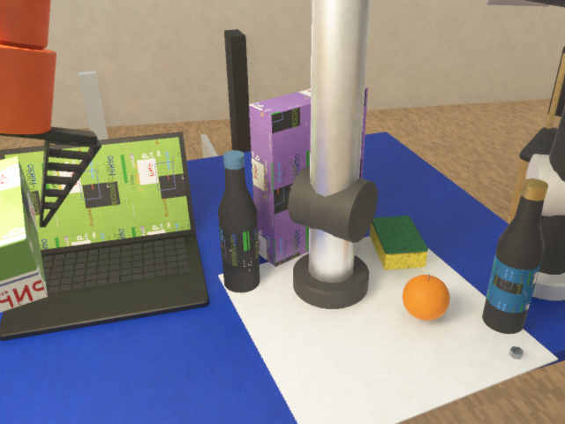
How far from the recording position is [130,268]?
3.091 feet

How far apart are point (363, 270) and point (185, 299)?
0.935ft

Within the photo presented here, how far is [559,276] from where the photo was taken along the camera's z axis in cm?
86.3

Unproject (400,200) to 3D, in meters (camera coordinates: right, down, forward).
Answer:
(0.249, -0.025, 1.158)

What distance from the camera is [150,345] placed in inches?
31.34

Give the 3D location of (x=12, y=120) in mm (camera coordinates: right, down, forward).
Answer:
(-164, -56, 337)

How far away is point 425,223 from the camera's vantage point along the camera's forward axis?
42.37 inches

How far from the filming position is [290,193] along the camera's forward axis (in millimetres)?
809

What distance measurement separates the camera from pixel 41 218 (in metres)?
0.387

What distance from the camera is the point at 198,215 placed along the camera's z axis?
1114 millimetres

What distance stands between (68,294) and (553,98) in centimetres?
246.7

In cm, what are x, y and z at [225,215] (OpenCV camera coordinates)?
(-8.5, 0.5, 82.7)

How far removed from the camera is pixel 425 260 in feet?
3.070

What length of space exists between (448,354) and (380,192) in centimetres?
48.8

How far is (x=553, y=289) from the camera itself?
85.1cm

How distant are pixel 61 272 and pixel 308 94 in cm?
50.9

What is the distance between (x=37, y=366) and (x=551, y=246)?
0.776m

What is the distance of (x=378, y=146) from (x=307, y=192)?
65.7 cm
